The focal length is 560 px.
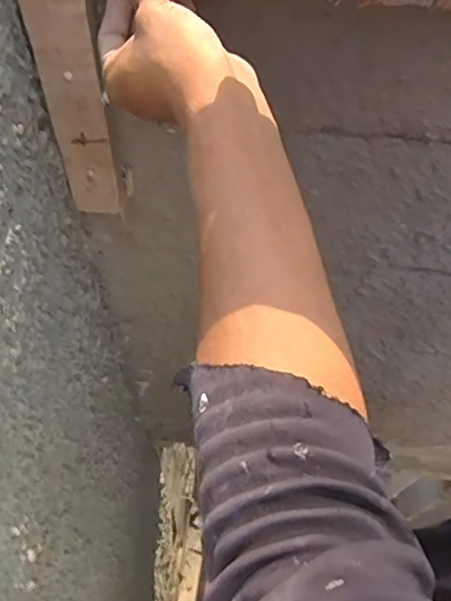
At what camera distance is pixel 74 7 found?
15.64 inches

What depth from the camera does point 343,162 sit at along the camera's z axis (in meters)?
0.545

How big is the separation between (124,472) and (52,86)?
801mm

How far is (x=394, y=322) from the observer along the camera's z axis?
2.581 ft

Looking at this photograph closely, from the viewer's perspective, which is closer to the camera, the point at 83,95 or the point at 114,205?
the point at 83,95

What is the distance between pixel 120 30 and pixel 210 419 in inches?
10.86

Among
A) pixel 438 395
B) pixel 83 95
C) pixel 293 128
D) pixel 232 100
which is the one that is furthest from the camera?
pixel 438 395

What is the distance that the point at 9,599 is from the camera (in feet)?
1.810

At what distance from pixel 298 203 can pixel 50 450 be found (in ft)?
1.433

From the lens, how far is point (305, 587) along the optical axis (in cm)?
23.1

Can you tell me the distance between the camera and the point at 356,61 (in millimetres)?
456

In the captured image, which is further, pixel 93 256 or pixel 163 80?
pixel 93 256

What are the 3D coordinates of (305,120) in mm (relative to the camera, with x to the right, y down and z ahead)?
(70, -162, 509)

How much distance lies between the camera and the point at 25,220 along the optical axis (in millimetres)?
476

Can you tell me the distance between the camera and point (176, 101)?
1.092 feet

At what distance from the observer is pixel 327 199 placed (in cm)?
59.5

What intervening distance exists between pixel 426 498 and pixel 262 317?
164.6 centimetres

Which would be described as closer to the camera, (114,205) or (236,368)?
(236,368)

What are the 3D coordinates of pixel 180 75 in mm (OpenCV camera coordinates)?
(-28, -132, 325)

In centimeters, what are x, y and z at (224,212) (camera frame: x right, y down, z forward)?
(-0.2, -5.0, 31.3)

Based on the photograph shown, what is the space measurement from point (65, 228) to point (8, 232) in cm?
13.4

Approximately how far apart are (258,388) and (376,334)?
22.47 inches

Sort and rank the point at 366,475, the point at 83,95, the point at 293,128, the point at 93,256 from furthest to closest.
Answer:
the point at 93,256, the point at 293,128, the point at 83,95, the point at 366,475
